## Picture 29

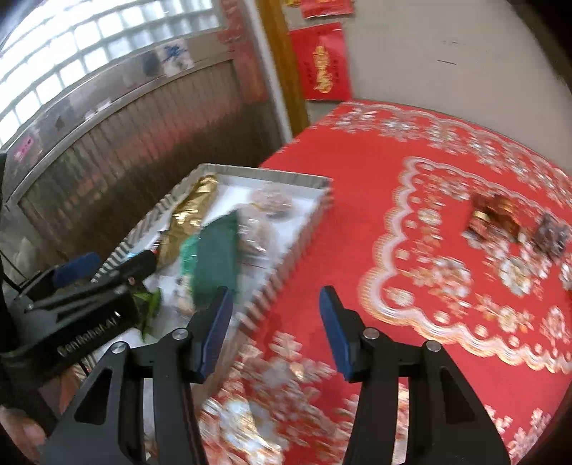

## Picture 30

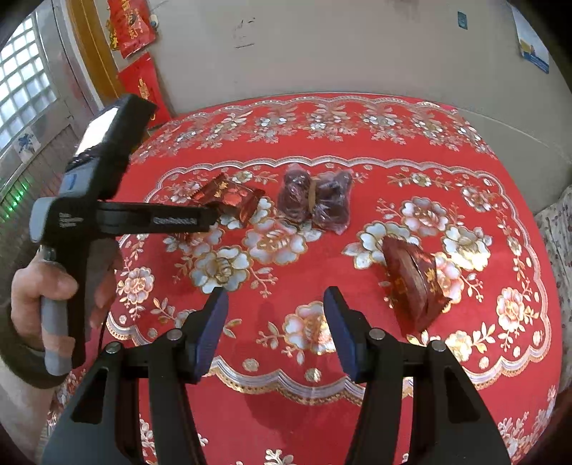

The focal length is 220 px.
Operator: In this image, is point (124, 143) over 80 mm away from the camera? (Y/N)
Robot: Y
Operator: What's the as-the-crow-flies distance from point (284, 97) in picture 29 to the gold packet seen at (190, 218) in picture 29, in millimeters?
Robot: Straight-line distance, point (284, 97) in picture 29 to the gold packet seen at (190, 218) in picture 29: 536 mm.
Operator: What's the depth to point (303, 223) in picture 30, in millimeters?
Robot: The picture puts point (303, 223) in picture 30 at a depth of 220 mm.
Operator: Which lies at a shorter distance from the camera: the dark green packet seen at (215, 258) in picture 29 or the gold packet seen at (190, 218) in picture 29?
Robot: In the depth comparison of the dark green packet seen at (215, 258) in picture 29 and the gold packet seen at (190, 218) in picture 29, the closer one is the dark green packet.
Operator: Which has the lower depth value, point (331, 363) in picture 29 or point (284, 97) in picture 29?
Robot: Weighing point (331, 363) in picture 29 against point (284, 97) in picture 29 for camera distance, the nearer is point (331, 363) in picture 29.
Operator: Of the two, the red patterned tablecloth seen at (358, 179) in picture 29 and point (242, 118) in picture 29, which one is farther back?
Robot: Between the red patterned tablecloth seen at (358, 179) in picture 29 and point (242, 118) in picture 29, the one lying at greater depth is point (242, 118) in picture 29.
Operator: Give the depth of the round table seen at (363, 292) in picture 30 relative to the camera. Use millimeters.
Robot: The round table seen at (363, 292) in picture 30 is at a depth of 165 mm.
